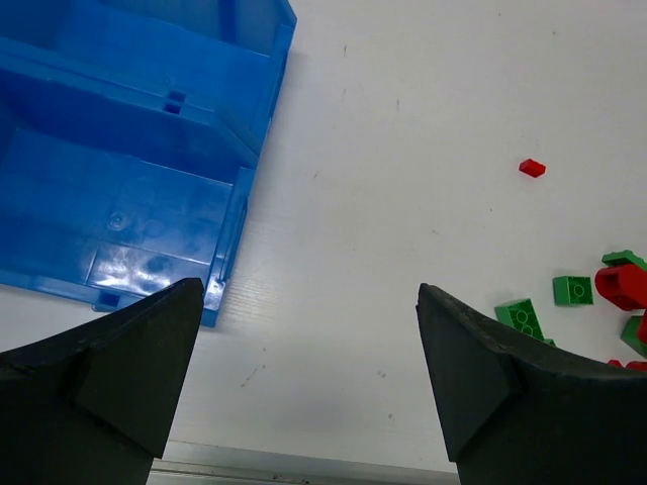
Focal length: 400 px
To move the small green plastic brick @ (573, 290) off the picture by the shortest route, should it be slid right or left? right
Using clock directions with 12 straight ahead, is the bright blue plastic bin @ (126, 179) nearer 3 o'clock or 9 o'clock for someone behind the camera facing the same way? 9 o'clock
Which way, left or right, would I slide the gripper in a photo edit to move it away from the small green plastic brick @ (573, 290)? left
